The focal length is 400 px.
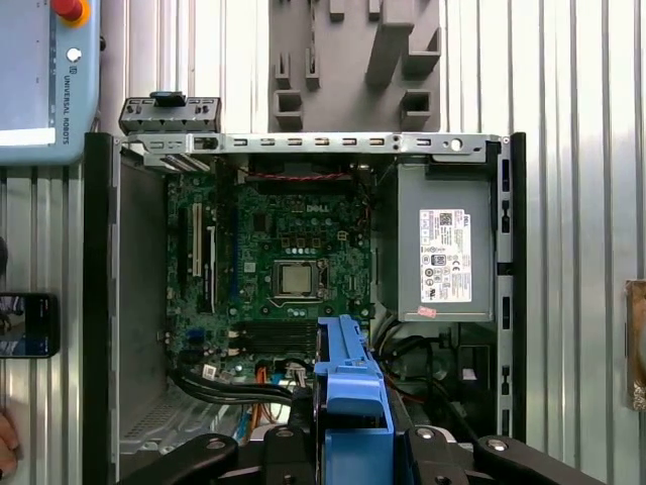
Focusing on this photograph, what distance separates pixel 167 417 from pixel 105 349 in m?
0.123

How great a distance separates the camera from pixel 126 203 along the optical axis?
37.4cm

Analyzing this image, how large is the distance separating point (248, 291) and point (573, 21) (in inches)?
20.65

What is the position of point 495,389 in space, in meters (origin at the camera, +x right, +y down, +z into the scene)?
(0.140, 0.116, 0.323)

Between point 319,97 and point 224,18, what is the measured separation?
158 millimetres

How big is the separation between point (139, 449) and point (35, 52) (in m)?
0.461

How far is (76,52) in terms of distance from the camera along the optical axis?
0.456 meters

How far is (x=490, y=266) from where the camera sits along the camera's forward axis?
0.330 metres

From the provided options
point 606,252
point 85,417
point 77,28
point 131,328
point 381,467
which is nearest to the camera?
point 381,467

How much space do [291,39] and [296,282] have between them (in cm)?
29.7

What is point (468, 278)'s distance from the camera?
331 millimetres

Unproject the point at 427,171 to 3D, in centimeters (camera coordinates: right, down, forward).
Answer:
(8.6, -6.3, 33.0)

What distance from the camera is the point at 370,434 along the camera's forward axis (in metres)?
0.116

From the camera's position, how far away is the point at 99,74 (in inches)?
19.43

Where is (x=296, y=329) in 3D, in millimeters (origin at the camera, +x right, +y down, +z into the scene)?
(-32, 97, 470)

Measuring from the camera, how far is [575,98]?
49.3cm

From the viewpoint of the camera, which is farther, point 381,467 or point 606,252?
point 606,252

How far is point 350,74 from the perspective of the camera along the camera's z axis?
0.489 metres

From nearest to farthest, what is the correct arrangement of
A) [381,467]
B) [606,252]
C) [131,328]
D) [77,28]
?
[381,467] → [131,328] → [77,28] → [606,252]

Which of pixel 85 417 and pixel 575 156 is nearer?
pixel 85 417

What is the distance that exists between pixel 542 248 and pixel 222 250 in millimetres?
384

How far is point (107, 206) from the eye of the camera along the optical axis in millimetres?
323

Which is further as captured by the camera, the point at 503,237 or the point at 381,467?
the point at 503,237
